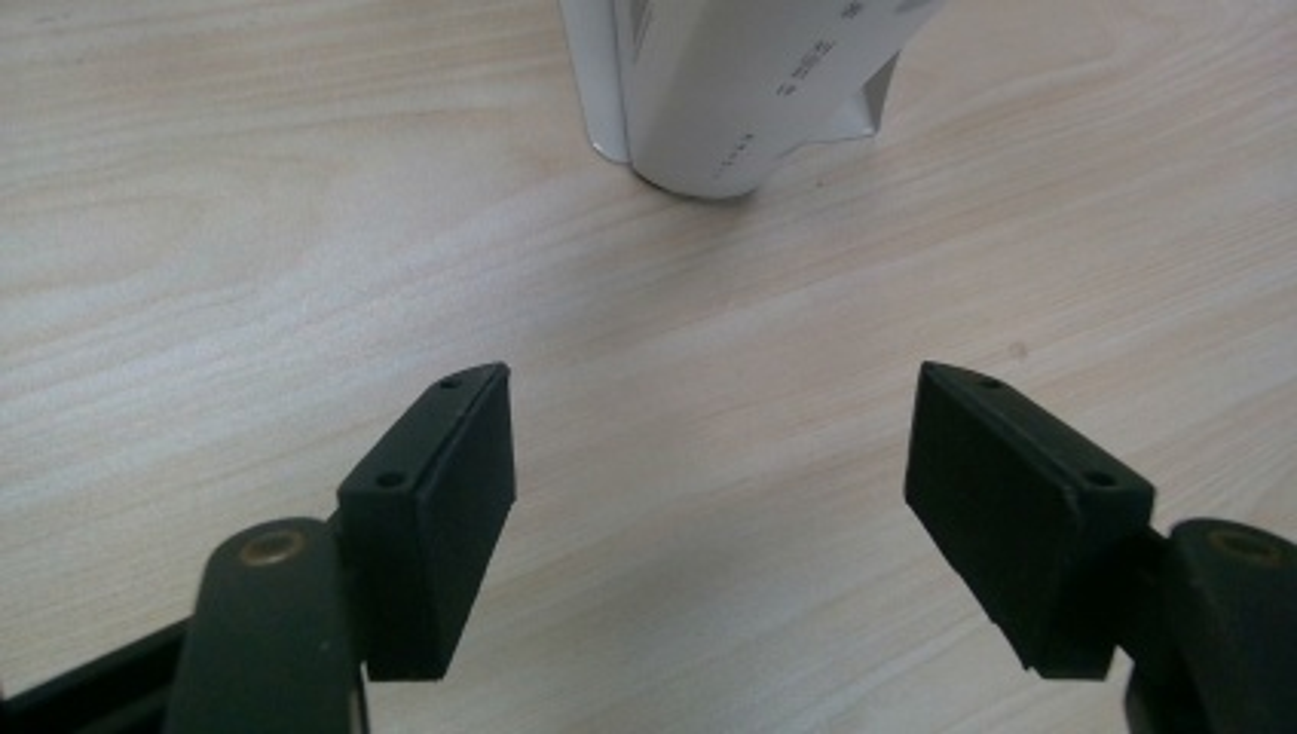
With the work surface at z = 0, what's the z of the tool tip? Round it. 2 inches
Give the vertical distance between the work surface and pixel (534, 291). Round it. 0 inches
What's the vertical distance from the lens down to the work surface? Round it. 7 inches
